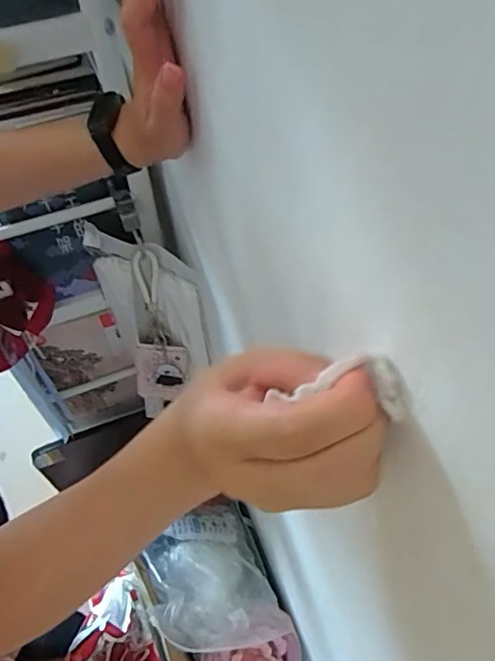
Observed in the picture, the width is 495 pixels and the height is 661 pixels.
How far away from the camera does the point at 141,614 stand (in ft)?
2.74

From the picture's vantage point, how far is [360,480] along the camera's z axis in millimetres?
182

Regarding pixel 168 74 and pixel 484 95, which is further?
pixel 484 95

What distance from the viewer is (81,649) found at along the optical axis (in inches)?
31.73

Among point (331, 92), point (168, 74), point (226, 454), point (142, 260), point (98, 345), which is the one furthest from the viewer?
point (98, 345)

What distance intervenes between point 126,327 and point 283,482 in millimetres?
621

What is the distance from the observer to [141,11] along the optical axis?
1.011 feet

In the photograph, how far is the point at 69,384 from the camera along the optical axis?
846 mm

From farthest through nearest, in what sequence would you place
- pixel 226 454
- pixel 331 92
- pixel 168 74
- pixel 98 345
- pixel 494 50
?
pixel 98 345
pixel 331 92
pixel 494 50
pixel 168 74
pixel 226 454

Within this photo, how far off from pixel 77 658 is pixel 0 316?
1.800 feet

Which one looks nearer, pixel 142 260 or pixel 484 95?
pixel 484 95

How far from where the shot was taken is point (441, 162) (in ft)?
1.55

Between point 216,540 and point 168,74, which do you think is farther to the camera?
point 216,540

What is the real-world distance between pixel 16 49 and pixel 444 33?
0.35 meters

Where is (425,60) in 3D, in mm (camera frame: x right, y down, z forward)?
(132, -199, 389)

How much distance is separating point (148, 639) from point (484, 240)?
2.521 feet

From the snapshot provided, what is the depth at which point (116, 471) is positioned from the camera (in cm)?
29.1

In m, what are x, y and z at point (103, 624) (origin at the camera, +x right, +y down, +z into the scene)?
(-0.221, 0.454, 0.807)

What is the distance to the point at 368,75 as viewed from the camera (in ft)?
1.39

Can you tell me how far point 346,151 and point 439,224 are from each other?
0.12 metres

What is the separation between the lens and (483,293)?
54.0 cm

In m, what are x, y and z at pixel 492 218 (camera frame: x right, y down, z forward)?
(0.231, -0.105, 0.492)

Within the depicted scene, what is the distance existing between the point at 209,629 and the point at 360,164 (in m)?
0.65
